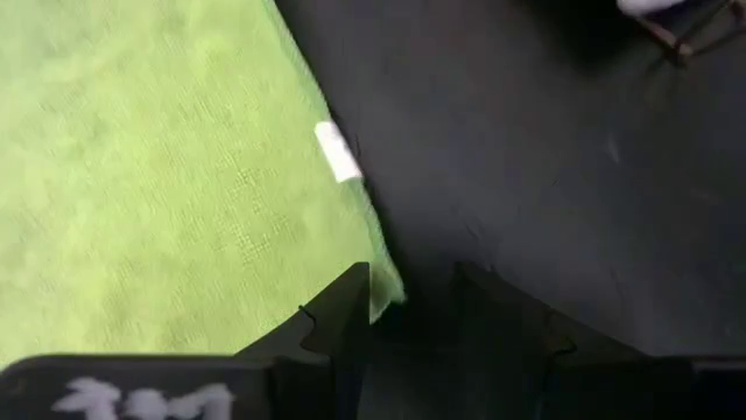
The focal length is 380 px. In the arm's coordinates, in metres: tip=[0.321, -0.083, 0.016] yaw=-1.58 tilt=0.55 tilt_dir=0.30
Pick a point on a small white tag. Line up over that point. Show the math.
Small white tag: pixel (340, 159)
Spot straight below the gripper: (416, 275)
Error right in the picture ~ -0.027 m
Error up in the picture ~ 0.043 m
Picture right, in the arm's axes = (cos(yaw), sin(yaw)) = (cos(-1.58), sin(-1.58)) = (-0.009, -1.000)
Picture up, in the arm's axes = (-sin(yaw), cos(yaw)) = (1.000, -0.009)
Move = error right * picture right + error up * picture up = -0.027 * (-0.009, -1.000) + 0.043 * (1.000, -0.009) = (0.043, 0.027) m
Target = tip + move = (0.321, -0.083) + (0.043, 0.027) = (0.364, -0.056) m
Distance to move = sqrt(0.043**2 + 0.027**2) = 0.051 m
Lined up to begin with (within 0.02 m)? 0.051 >= 0.02, so no
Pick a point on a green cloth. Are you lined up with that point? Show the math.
Green cloth: pixel (184, 225)
Spot straight below the gripper: (416, 275)
Error right in the picture ~ -0.091 m
Error up in the picture ~ 0.019 m
Picture right, in the arm's axes = (cos(yaw), sin(yaw)) = (cos(-1.58), sin(-1.58)) = (-0.009, -1.000)
Picture up, in the arm's axes = (-sin(yaw), cos(yaw)) = (1.000, -0.009)
Move = error right * picture right + error up * picture up = -0.091 * (-0.009, -1.000) + 0.019 * (1.000, -0.009) = (0.020, 0.091) m
Target = tip + move = (0.321, -0.083) + (0.020, 0.091) = (0.341, 0.008) m
Distance to move = sqrt(0.020**2 + 0.091**2) = 0.093 m
Lined up (within 0.02 m)? 0.093 >= 0.02, so no
